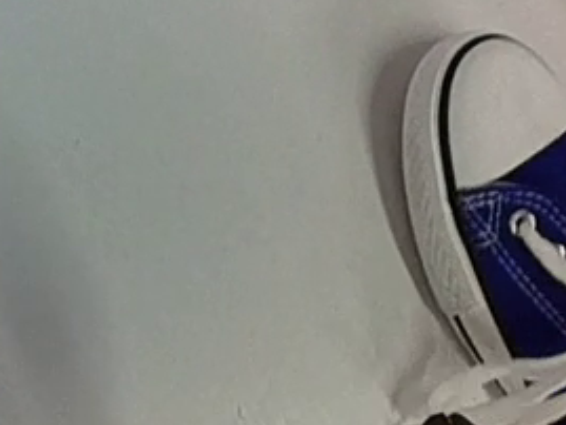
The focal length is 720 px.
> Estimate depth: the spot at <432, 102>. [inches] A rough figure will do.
10 inches
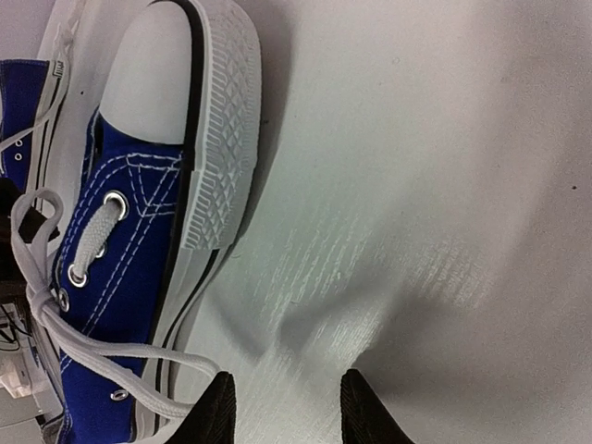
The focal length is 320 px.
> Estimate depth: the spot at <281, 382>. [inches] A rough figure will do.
4 inches
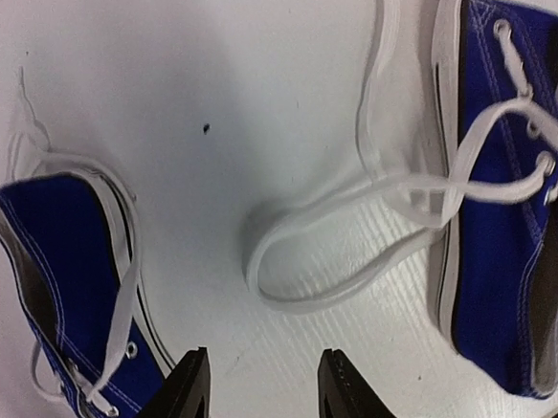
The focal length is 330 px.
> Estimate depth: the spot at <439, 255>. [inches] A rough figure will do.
7 inches
